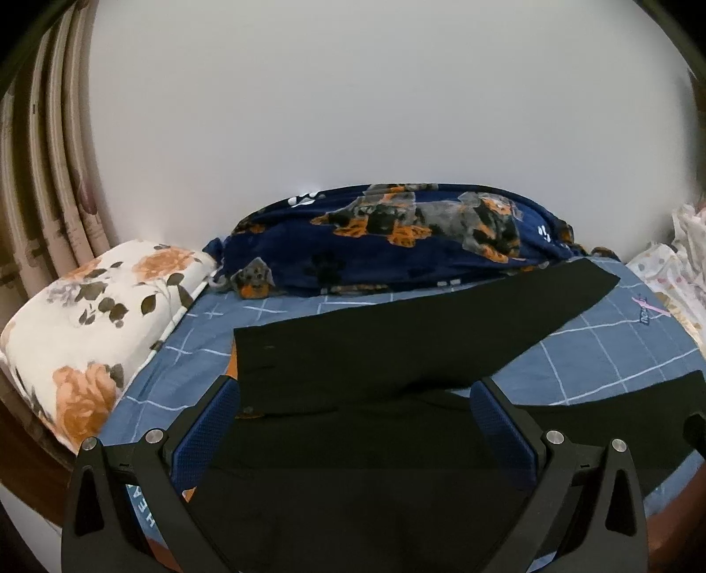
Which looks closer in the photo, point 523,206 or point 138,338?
point 138,338

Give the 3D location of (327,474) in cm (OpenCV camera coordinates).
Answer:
(-2.7, 17.3, 22.7)

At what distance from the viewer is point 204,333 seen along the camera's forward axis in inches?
18.00

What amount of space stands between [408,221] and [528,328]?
29.0 centimetres

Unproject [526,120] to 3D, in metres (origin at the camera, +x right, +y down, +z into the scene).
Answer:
(0.423, -0.437, 0.459)

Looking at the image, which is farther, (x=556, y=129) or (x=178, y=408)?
(x=556, y=129)

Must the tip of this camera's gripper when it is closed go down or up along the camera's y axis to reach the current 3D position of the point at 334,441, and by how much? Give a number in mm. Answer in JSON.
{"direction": "down", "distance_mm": 117}

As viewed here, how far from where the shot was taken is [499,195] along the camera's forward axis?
533 millimetres

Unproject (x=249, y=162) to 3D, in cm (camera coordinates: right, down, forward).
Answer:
(-25.5, -33.2, 56.9)

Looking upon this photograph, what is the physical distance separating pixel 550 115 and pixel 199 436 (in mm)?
836

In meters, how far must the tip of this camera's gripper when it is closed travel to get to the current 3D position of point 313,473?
0.175

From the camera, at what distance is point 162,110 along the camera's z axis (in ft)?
1.519

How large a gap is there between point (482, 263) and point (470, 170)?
252 mm

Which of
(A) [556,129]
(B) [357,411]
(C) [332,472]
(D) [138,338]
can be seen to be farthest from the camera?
(A) [556,129]

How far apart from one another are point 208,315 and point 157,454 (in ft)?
1.696

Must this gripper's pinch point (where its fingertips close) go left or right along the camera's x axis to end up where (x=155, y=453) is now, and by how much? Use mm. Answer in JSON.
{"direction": "left", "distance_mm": 59}

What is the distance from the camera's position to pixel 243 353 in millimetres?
396

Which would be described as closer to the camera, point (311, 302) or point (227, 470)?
point (227, 470)

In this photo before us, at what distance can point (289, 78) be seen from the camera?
0.454 m

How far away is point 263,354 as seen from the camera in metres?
0.390

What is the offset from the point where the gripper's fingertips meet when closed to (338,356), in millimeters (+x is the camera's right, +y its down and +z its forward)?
(-21, 45, 235)

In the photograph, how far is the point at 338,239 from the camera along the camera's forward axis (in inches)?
19.58

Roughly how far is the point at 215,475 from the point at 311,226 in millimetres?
459

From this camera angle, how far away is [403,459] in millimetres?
234

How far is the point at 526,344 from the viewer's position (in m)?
0.348

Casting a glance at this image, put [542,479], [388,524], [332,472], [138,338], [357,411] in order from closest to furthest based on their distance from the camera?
[542,479]
[388,524]
[332,472]
[357,411]
[138,338]

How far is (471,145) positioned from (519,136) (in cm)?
13.9
